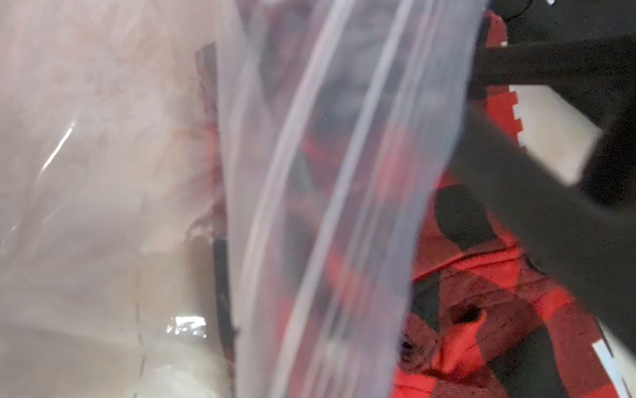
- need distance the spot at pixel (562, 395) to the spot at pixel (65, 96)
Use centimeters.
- approx. 25.8 cm
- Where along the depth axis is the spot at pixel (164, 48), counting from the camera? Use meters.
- approx. 0.180 m
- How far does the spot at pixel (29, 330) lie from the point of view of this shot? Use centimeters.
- approx. 13.1 cm
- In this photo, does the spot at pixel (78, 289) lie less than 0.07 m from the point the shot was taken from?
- no
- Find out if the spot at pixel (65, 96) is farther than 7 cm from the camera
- yes
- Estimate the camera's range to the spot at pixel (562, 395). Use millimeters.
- approx. 203 mm
